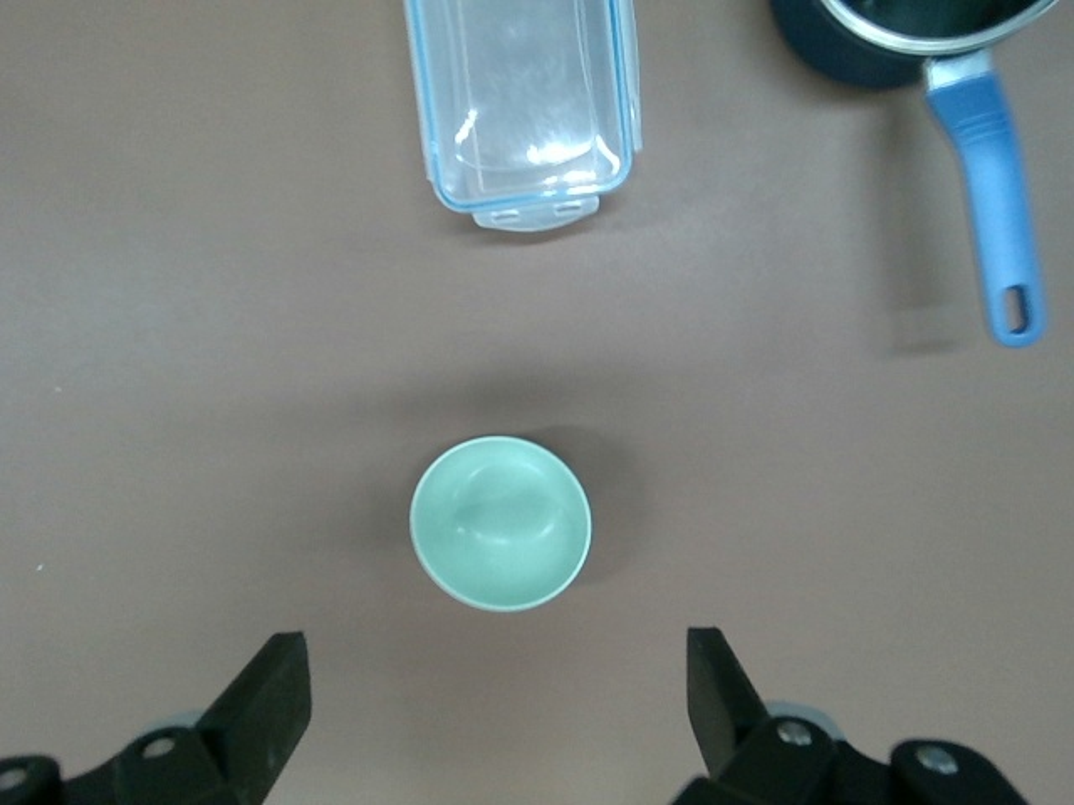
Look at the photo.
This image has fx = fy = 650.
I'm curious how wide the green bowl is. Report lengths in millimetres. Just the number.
134
